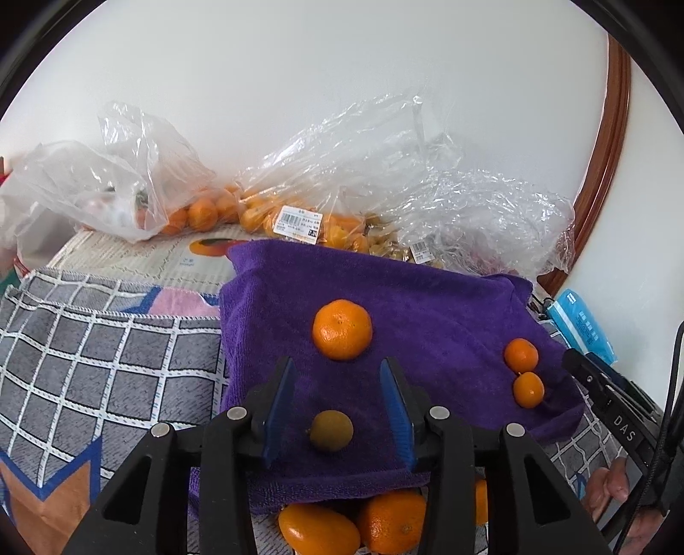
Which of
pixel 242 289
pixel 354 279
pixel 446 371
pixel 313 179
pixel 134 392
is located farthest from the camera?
pixel 313 179

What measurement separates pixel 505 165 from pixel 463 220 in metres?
0.224

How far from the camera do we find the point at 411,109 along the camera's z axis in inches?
9.14

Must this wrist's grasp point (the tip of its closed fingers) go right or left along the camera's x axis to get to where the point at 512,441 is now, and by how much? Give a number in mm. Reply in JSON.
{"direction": "right", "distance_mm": 54}

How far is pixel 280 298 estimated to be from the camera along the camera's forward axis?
0.655ft

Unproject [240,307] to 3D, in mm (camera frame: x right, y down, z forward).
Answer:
(-64, 7, 167)

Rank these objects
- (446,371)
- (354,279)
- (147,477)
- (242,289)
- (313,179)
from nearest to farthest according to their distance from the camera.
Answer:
1. (147,477)
2. (242,289)
3. (446,371)
4. (354,279)
5. (313,179)

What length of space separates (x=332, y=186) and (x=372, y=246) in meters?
0.089

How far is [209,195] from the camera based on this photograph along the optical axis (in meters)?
0.289

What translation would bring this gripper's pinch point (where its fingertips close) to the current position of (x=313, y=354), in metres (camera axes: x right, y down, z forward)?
(-0.017, 0.006, 0.055)

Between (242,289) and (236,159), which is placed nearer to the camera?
(242,289)

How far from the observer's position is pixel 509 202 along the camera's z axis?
25.0 centimetres

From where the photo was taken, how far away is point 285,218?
0.298 meters

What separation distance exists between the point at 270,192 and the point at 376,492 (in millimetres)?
311

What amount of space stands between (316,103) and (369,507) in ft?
1.388

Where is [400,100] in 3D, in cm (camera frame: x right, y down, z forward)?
(7.1, -21.9, 22.7)

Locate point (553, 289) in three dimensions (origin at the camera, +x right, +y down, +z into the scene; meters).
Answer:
(0.574, -0.020, 0.525)

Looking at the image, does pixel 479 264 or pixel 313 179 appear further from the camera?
pixel 479 264

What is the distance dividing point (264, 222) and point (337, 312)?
0.183 metres

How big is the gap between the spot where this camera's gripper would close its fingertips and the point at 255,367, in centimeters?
4.6

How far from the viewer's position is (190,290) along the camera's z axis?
20.7cm

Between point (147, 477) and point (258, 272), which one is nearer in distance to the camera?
point (147, 477)

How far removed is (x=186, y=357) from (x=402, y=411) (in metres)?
0.145

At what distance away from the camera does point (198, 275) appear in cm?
22.4

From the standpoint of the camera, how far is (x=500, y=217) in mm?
280

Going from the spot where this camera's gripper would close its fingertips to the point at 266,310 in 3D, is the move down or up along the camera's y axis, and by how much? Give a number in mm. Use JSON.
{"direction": "up", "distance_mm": 25}

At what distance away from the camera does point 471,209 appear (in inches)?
11.43
